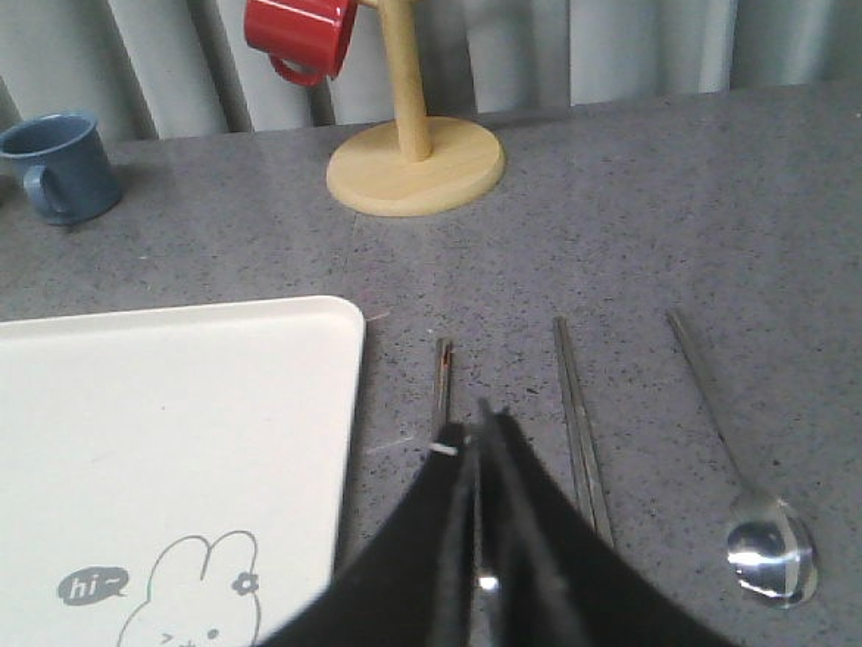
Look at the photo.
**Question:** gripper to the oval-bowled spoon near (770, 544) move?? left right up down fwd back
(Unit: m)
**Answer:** It's 0.128 metres to the right, 0.150 metres down and 0.160 metres forward.

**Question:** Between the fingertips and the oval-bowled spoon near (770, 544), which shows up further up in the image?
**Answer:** The fingertips are further up in the image.

